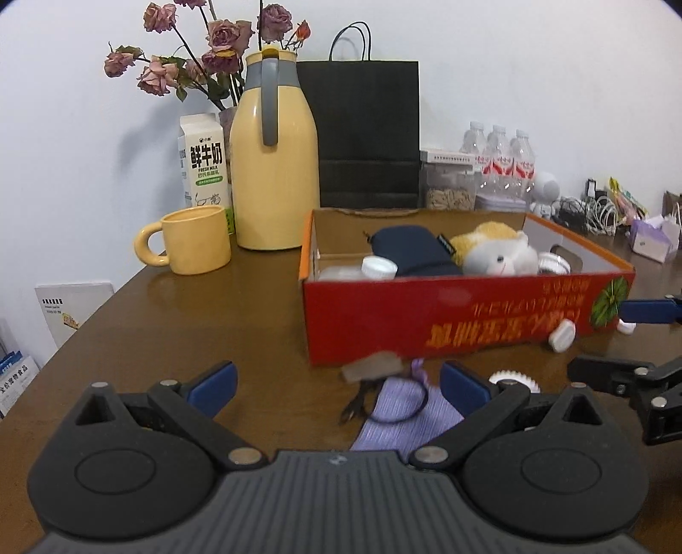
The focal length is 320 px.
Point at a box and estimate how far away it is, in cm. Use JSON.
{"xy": [432, 316], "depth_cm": 21.1}
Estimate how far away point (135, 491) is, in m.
0.040
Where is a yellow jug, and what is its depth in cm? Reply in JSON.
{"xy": [273, 135], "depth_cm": 38.2}
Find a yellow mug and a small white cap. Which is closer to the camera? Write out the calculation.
Yellow mug: pixel (195, 233), depth: about 37.6 cm
Small white cap: pixel (377, 268), depth: about 25.8 cm
Comparison: 25.8 < 37.6
Closer: small white cap
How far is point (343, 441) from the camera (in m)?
0.167
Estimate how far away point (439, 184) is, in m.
0.565
